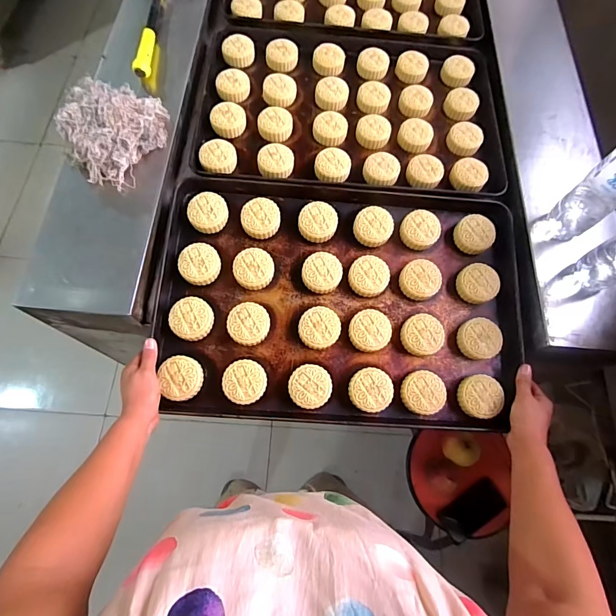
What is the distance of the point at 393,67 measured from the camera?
81.7 cm

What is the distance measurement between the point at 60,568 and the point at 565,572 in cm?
46.5

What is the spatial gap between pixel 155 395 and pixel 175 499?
35.88 inches

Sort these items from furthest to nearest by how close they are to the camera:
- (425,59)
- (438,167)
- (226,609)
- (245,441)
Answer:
1. (245,441)
2. (425,59)
3. (438,167)
4. (226,609)

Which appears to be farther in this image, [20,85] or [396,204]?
[20,85]

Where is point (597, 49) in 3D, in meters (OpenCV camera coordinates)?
(1.200, -1.071, 1.543)

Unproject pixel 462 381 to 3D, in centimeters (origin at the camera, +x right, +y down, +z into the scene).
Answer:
(25.4, 12.0, 61.2)

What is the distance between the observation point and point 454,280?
65.8 centimetres

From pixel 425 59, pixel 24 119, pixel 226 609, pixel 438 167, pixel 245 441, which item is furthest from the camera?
pixel 24 119

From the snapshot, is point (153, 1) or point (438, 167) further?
point (153, 1)

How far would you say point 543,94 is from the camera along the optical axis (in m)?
0.78

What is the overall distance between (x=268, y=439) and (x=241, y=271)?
913mm

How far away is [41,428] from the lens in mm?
1388

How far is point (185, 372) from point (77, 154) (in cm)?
41.0

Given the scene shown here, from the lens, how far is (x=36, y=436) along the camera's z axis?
1.38m

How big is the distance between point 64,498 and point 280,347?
335 mm

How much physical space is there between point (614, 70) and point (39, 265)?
207.1 cm

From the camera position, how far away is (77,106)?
0.63 m

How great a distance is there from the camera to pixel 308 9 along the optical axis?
0.90 m

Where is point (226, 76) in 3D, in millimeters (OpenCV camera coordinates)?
(-164, -468, 752)

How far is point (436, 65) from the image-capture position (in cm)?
81.6

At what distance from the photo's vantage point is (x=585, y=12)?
1568 mm
